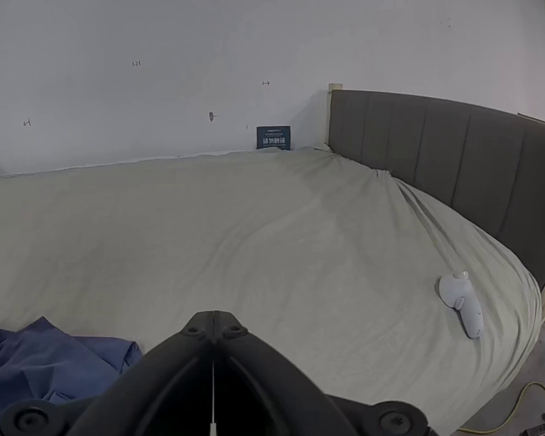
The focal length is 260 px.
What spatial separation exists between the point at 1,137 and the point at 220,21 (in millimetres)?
1332

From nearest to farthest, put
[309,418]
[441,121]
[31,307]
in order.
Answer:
[309,418] < [31,307] < [441,121]

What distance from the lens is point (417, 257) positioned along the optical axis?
500mm

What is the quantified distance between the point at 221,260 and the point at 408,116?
0.703 meters

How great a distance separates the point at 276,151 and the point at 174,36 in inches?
28.75

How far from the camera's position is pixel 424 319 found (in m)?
0.368

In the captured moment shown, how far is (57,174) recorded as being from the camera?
2.801 feet

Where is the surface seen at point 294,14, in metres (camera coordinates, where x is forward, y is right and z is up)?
(1.054, 0.163, 0.986)

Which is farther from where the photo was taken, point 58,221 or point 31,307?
point 58,221

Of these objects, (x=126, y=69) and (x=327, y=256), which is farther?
(x=126, y=69)

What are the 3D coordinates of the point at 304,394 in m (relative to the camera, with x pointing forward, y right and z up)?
(0.062, 0.011, -0.047)

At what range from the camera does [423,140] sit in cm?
68.7

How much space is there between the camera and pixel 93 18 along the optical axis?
2.562 feet

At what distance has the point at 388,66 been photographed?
1301 millimetres

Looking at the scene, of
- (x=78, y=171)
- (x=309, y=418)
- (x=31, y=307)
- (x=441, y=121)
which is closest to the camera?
(x=309, y=418)

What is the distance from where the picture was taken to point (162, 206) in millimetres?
645

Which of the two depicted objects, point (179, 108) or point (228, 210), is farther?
point (179, 108)

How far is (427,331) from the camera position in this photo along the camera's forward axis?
0.347 meters

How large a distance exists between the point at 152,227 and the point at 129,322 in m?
0.268

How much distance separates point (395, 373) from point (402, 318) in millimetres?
100

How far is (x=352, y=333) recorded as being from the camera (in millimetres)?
351

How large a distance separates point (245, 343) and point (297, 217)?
21.46 inches

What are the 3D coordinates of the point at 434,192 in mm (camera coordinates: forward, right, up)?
(672, 464, 65)
